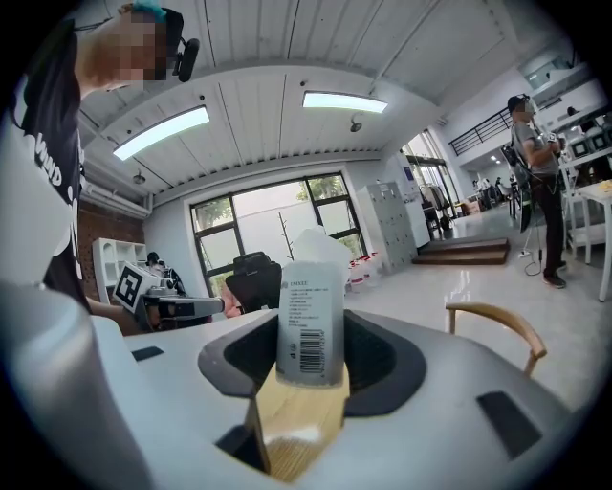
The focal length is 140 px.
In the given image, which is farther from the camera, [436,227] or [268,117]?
[436,227]

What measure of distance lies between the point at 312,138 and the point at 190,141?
79.63 inches

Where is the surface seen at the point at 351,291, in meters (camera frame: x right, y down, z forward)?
(0.756, 0.947, 2.522)

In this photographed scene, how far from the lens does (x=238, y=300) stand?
4.060ft

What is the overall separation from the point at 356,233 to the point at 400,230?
1.005 m

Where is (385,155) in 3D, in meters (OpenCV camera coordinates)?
(1.972, -2.216, 3.208)

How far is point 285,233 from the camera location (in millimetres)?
2415

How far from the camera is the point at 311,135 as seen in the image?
227.5 centimetres

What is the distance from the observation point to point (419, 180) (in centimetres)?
385.6

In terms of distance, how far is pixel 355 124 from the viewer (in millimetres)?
1765

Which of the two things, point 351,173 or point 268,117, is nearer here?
point 268,117

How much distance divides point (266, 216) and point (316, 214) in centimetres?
107.8

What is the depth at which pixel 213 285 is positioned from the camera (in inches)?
102.61

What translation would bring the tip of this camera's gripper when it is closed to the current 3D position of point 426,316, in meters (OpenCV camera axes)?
(1.211, 0.742, 1.053)

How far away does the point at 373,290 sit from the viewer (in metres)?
2.263

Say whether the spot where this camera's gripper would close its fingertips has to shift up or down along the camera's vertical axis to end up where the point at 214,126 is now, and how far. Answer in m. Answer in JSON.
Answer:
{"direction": "up", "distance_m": 1.586}

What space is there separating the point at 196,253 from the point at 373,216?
364.4 cm

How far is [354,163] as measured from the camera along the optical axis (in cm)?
319.8

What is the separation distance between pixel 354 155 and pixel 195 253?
412.3 cm

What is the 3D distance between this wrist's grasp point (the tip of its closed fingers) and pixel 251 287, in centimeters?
129.2

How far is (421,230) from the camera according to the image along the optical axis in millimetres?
2822

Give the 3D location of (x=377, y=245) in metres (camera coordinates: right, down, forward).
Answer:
(1.387, 0.112, 2.836)

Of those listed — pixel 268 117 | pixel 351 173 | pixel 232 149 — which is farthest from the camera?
pixel 351 173

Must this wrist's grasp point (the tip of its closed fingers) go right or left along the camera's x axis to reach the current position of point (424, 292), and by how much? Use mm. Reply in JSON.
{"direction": "right", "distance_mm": 1530}

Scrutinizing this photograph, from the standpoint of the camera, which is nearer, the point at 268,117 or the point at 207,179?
the point at 268,117

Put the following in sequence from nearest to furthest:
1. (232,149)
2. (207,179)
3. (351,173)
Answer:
(232,149), (207,179), (351,173)

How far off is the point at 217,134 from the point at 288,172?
5.030 ft
